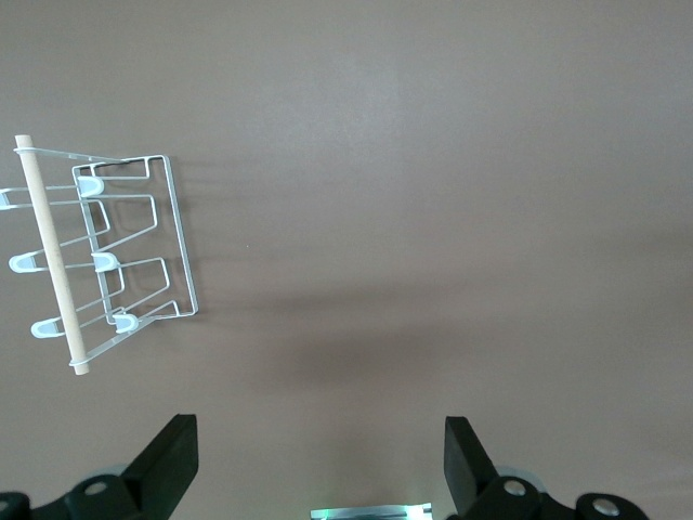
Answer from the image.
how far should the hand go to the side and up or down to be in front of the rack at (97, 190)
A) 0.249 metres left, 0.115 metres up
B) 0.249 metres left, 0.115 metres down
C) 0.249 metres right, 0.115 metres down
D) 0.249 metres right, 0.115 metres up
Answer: A) 0.249 metres left, 0.115 metres up
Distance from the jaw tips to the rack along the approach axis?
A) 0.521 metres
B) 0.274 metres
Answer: B) 0.274 metres
